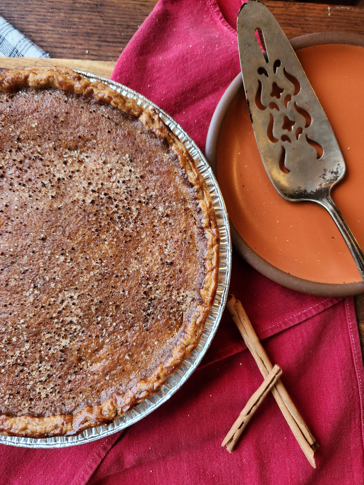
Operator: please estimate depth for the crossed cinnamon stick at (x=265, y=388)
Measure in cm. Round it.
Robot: About 24 centimetres
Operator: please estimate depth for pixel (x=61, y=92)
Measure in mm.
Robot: About 220 millimetres
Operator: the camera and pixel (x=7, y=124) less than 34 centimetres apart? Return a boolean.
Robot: True
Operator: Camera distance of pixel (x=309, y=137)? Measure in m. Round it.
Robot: About 0.24 metres
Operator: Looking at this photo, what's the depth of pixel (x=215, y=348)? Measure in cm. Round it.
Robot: About 25 centimetres
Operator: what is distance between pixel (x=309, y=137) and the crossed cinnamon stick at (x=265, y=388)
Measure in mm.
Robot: About 166 millimetres
